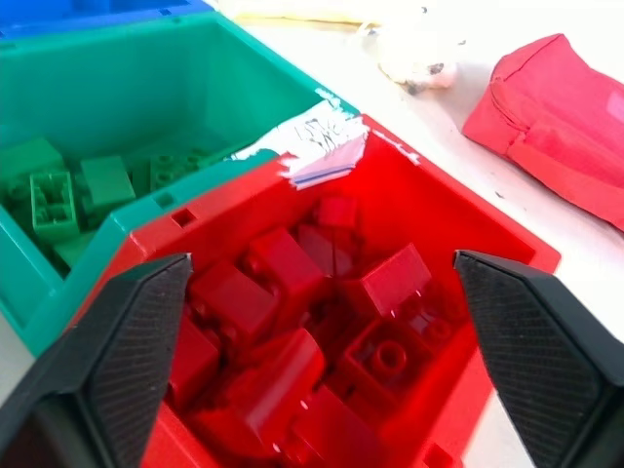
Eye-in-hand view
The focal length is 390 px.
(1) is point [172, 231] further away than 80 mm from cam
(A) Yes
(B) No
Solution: (A) Yes
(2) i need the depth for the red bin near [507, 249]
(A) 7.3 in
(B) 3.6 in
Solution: (A) 7.3 in
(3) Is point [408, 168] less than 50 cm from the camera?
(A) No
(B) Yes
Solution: (B) Yes
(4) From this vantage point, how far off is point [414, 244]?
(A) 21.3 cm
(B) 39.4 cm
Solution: (A) 21.3 cm
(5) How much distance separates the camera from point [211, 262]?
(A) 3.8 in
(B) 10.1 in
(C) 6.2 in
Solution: (C) 6.2 in
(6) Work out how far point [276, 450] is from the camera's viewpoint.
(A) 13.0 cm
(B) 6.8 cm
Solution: (A) 13.0 cm
